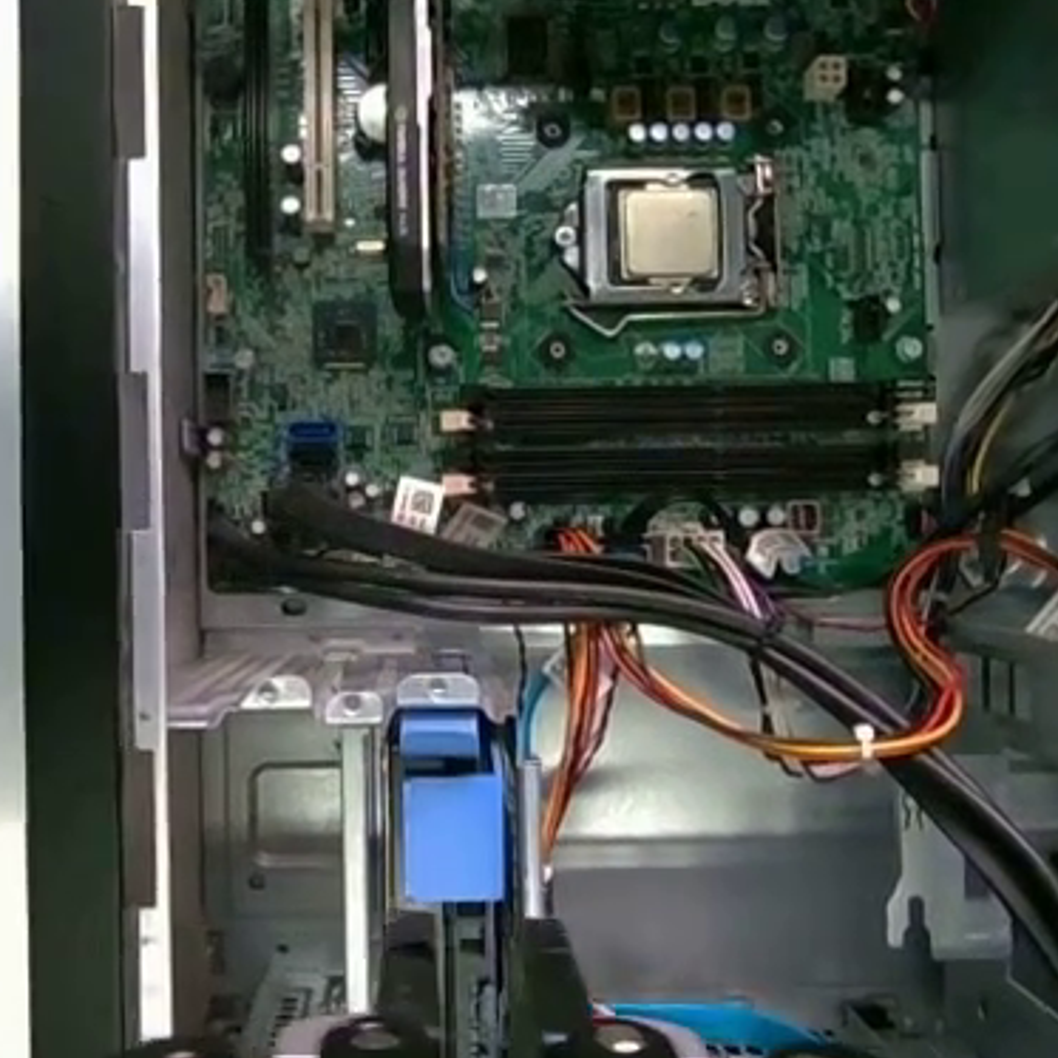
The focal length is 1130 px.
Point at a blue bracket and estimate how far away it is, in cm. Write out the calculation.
Position in the image: (452, 775)
Endpoints: (452, 710), (452, 903)
Size in the image = 903 - 710 = 193 px
True size ≈ 4.0 cm
Depth = focal length · true size / size in the image = 1130 · 4.0 / 193 = 23.4 cm
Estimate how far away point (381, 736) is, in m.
0.24
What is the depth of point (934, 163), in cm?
38.2
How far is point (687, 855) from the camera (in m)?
0.39
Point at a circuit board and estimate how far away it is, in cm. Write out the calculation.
Position in the image: (673, 43)
Endpoints: (206, 198), (920, 176)
Size in the image = √((920 - 206)² + (198 - 176)²) = 714 px
True size ≈ 24.1 cm
Depth = focal length · true size / size in the image = 1130 · 24.1 / 714 = 38.1 cm
